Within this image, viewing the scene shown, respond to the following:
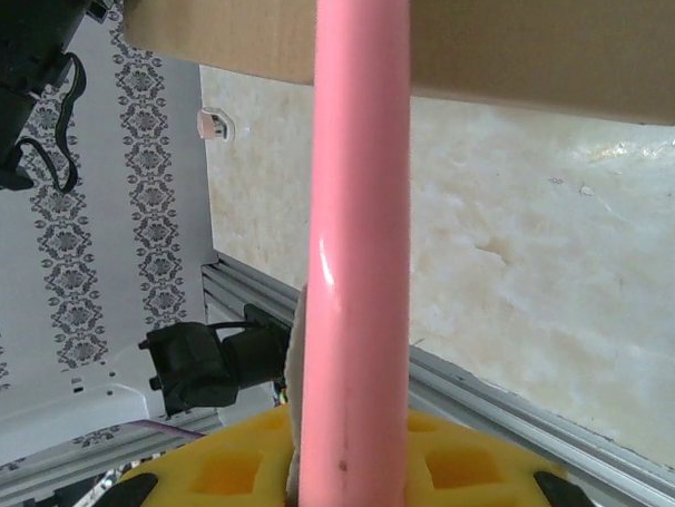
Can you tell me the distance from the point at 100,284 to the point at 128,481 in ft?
2.38

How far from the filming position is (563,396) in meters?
0.23

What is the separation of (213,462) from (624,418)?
21.4 cm

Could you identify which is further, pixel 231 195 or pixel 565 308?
pixel 231 195

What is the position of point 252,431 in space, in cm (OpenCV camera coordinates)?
(-1.5, 3.1, 7.6)

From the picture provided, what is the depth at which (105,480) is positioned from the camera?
70.8cm

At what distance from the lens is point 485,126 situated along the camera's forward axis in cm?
25.2

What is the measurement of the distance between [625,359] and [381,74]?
0.20 metres

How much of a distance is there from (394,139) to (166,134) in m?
0.74

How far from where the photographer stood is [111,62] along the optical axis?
661 mm

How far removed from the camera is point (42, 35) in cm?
20.6

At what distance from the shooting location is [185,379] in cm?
41.8

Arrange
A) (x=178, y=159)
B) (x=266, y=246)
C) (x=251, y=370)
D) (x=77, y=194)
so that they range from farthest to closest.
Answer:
(x=178, y=159) → (x=77, y=194) → (x=266, y=246) → (x=251, y=370)

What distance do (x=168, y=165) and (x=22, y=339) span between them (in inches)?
13.57

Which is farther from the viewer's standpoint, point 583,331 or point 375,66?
point 583,331

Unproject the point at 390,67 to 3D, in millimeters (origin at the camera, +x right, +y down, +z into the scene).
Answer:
(8, -27, 64)

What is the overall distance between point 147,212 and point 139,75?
0.702 ft

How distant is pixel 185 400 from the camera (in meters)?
0.43

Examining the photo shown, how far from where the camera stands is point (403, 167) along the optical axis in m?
0.06

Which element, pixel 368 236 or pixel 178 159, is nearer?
pixel 368 236

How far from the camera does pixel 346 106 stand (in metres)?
0.06

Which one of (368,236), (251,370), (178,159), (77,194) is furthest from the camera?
(178,159)

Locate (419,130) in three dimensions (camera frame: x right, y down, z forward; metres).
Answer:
(0.055, -0.082, 0.295)
